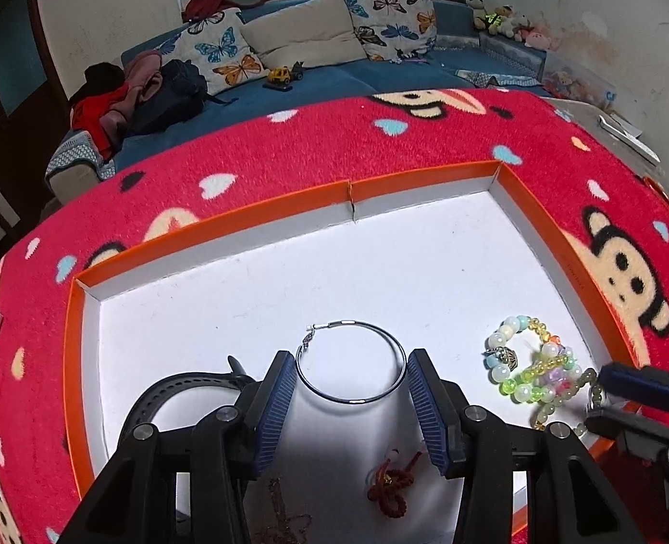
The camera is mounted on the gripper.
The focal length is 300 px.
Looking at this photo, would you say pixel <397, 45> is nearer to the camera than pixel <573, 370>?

no

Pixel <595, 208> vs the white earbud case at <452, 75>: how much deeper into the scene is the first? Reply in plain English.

I can't tell, because I don't see any white earbud case.

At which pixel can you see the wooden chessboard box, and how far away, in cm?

I can't spot any wooden chessboard box.

